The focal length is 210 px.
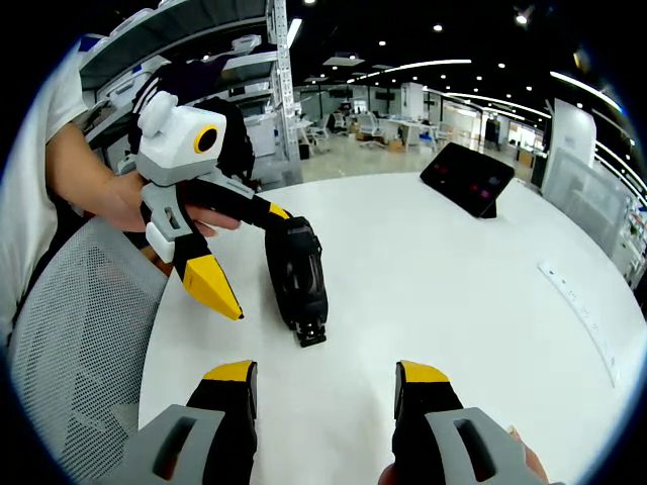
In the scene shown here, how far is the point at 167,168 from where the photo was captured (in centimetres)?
12.0

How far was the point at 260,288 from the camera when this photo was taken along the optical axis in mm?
244

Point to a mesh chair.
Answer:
(81, 332)

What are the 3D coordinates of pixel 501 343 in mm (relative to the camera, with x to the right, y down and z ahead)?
(172, 85, 145)

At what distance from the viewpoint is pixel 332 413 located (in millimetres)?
127

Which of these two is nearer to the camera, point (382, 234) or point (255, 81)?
point (382, 234)

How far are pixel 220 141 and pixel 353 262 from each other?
20.3 cm

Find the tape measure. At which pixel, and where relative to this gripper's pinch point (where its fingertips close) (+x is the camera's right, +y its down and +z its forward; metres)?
(299, 274), offset (-0.026, -0.047, 0.049)

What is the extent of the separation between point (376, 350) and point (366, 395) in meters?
0.042

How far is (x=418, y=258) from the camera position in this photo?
0.864 feet

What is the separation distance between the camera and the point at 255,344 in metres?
0.180

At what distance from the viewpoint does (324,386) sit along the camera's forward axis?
0.145 m

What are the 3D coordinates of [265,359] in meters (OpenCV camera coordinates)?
(-0.054, 0.090, 0.167)

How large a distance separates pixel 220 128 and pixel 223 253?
210mm

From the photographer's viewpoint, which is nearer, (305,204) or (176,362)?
(176,362)

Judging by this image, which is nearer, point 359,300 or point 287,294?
point 287,294

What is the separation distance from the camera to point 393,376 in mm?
146

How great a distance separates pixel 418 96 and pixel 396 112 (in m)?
0.791

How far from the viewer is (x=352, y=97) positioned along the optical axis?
4.423 metres
